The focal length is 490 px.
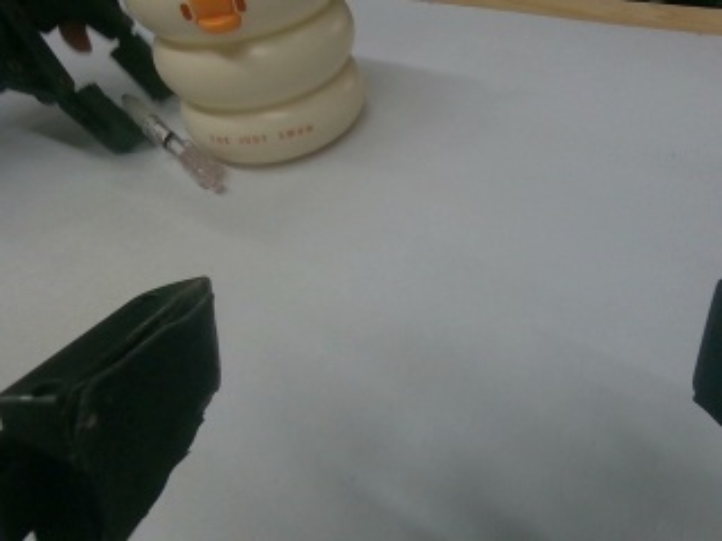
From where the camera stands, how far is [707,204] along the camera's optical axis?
0.20m

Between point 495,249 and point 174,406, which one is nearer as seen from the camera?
point 174,406

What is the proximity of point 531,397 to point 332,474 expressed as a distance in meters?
0.07

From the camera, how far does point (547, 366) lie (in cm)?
16.4

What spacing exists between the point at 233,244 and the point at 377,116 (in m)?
0.12

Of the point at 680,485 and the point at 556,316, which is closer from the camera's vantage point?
the point at 680,485

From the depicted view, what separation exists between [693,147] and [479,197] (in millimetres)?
109

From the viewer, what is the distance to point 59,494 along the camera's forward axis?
0.195 ft

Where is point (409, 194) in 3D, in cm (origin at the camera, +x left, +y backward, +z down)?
(-2.4, -23.6, -3.7)

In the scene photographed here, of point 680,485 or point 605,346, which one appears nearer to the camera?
point 680,485

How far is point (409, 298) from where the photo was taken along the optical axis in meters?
0.19

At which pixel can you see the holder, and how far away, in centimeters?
(267,77), 22.7 centimeters

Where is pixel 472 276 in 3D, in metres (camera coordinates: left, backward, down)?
(-0.046, -0.196, 0.002)

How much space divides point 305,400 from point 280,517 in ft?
0.12

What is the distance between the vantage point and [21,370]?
0.20 meters

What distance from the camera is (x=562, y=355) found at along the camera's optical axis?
165 millimetres

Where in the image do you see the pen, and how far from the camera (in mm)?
[181, 145], 285 mm

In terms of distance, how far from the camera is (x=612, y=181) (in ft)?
0.71

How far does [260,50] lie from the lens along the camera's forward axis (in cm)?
22.1
